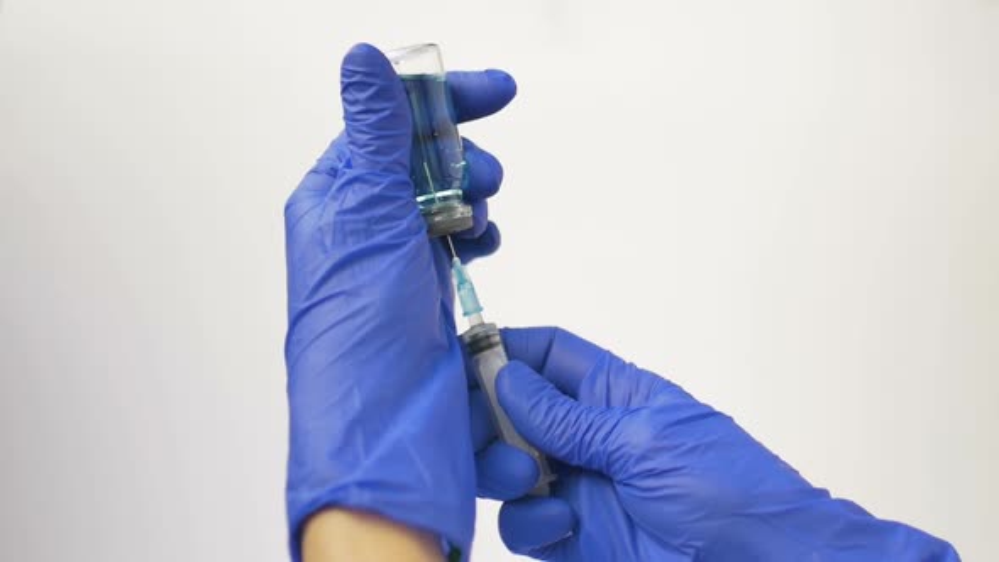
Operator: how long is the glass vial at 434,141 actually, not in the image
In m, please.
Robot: 0.068m
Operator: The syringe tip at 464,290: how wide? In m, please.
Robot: 0.006m
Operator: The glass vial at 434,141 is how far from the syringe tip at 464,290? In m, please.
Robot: 0.056m
